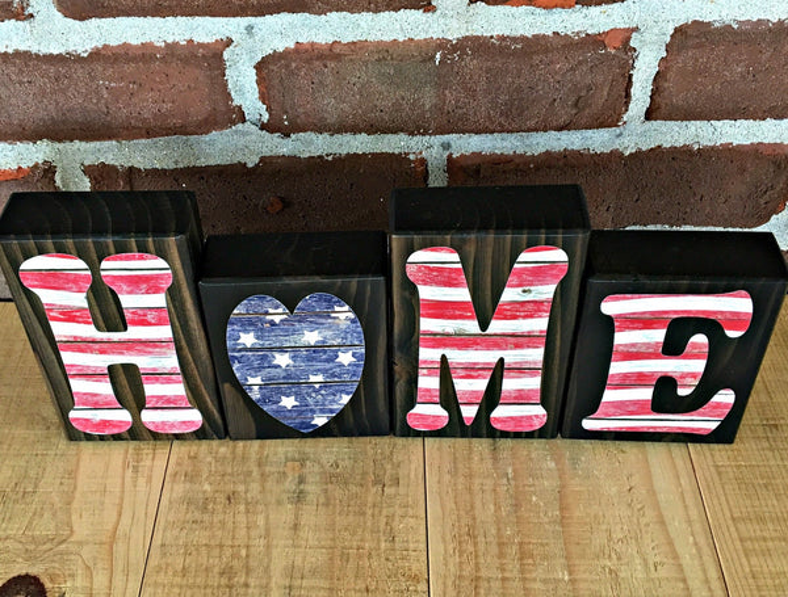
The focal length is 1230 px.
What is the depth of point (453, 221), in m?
0.587
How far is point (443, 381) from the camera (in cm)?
62.8
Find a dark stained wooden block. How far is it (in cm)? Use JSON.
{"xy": [483, 307], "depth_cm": 60.1}
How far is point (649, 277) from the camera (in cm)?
59.0
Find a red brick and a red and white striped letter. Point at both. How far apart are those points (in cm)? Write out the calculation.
Red brick: pixel (447, 85), depth ≈ 66.5 cm
Red and white striped letter: pixel (487, 344), depth ≈ 61.2 cm
Gap across the image ≈ 13.9 cm
Depth gap = 66.5 - 61.2 = 5.3 cm
Distance = sqrt(gap across the image^2 + depth gap^2) = sqrt(13.9^2 + 5.3^2) = 14.9 cm
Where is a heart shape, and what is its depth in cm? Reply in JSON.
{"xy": [297, 357], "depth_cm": 61.6}
